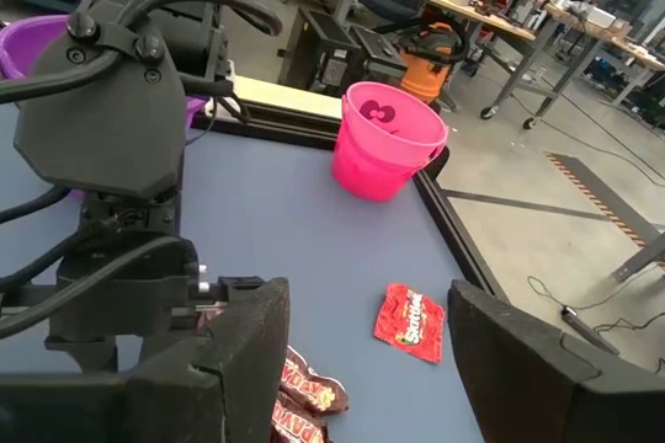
Please identify whether the brown candy located at column 315, row 391 or the red candy wrapper located at column 409, row 325 is closer to the gripper's fingertips.
Answer: The brown candy
If the robot picked up the pink basket located at column 389, row 145 and carried it to the brown candy located at column 315, row 391, would that object end up farther from the camera or closer to it than where it started?
Answer: Closer
The pink basket located at column 389, row 145 is the goal: which vertical direction on screen gets the red candy wrapper located at column 409, row 325 there?
Answer: Up
